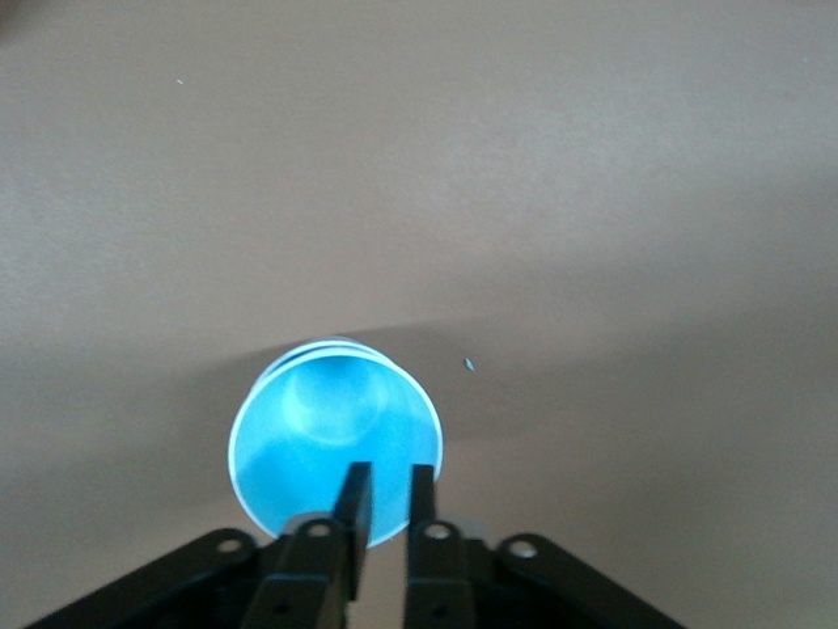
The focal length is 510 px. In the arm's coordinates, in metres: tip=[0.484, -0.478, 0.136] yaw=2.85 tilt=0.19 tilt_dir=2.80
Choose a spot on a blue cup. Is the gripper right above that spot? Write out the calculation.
Blue cup: at (333, 405)
Spot straight below the gripper: (366, 417)
Error right in the image ≈ -0.018 m
Error up in the image ≈ 0.006 m
Image right, in the arm's axes = (cos(yaw), sin(yaw)) = (cos(2.85), sin(2.85)) = (-0.958, 0.287)
Image up, in the arm's axes = (-sin(yaw), cos(yaw)) = (-0.287, -0.958)
Move = error right · image right + error up · image up = -0.018 · (-0.958, 0.287) + 0.006 · (-0.287, -0.958) = (0.016, -0.011) m
Goal = tip + move = (0.484, -0.478) + (0.016, -0.011) = (0.500, -0.489) m
Distance to move = √(0.016² + (-0.011)²) = 0.019 m
Lined up (within 0.02 m)? 0.019 < 0.02, so yes
